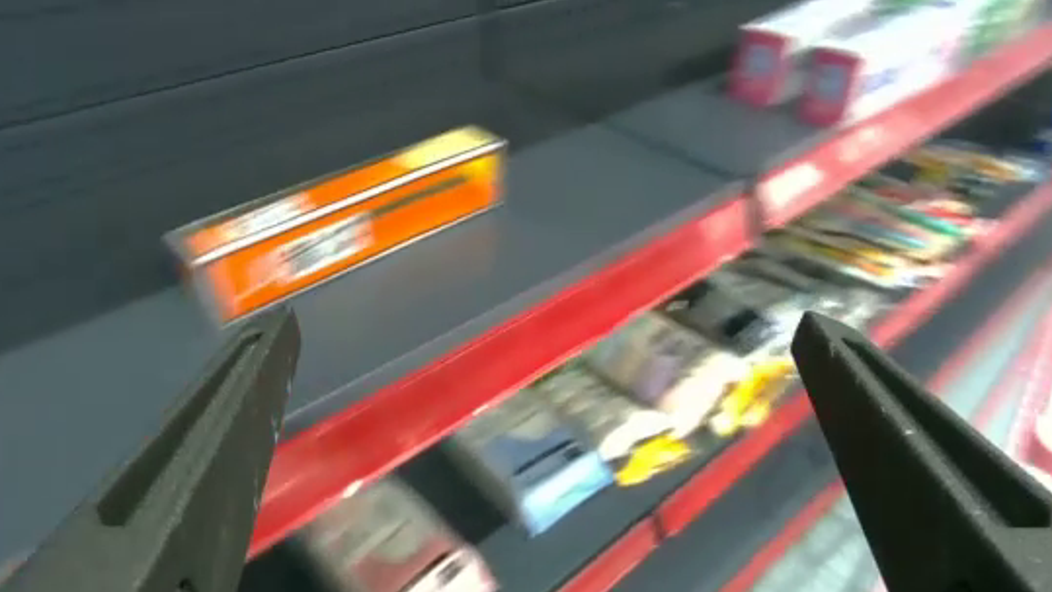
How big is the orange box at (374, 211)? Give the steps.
Physical span ≈ 19.6 cm
Opposite edges: (194, 279), (503, 163)
Span in the image = √((503 − 194)² + (279 − 163)²) = 330 px
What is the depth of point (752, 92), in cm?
56.1
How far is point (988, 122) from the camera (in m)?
1.463
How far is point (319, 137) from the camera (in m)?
0.532
